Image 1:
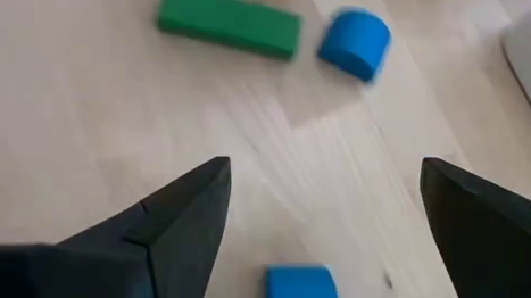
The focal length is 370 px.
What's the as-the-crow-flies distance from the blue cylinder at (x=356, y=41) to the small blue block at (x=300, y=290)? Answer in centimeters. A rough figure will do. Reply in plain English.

Roughly 13 centimeters.

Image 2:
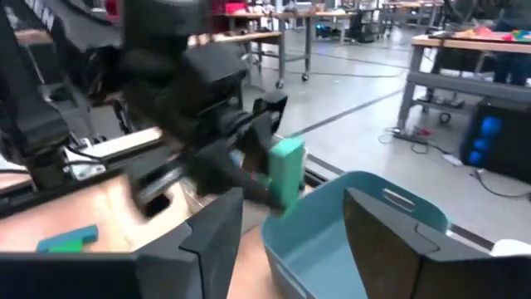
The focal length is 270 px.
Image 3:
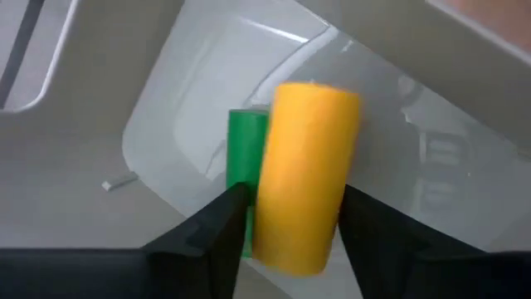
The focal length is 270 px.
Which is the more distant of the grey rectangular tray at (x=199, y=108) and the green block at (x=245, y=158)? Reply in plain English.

That's the grey rectangular tray.

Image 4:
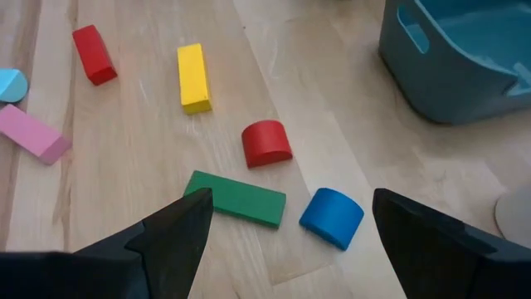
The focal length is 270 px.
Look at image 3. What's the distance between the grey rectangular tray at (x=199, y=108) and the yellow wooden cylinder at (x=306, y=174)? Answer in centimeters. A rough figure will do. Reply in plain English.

Best guess: 7 centimeters.

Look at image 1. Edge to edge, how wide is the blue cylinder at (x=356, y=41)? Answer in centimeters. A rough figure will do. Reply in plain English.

I'd estimate 4 centimeters.

